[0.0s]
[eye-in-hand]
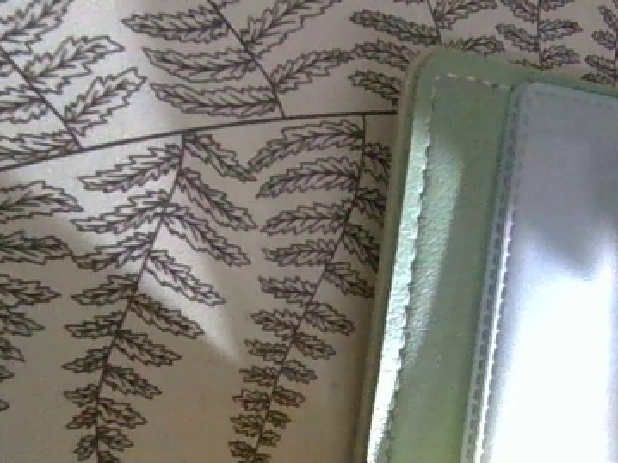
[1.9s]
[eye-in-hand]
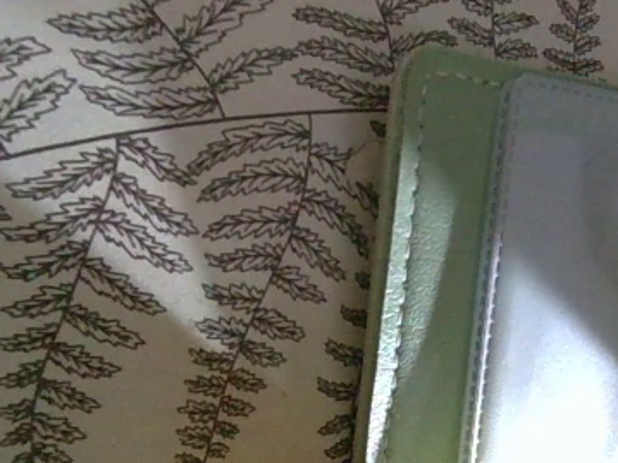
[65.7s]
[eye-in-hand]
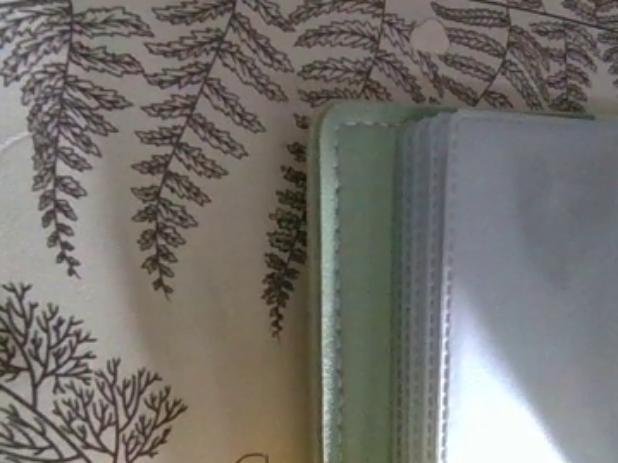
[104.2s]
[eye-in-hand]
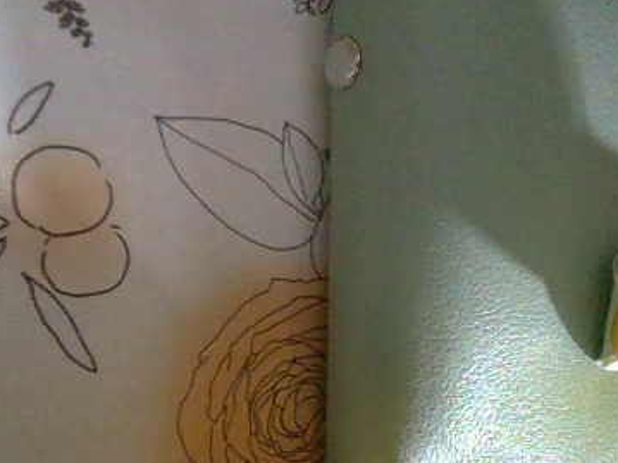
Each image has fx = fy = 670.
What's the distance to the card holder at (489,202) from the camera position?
about 9.0 centimeters
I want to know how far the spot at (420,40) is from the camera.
about 8.4 centimeters
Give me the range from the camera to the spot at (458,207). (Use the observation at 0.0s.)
about 9.2 centimeters
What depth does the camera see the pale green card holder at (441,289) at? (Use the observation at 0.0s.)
about 9.2 centimeters
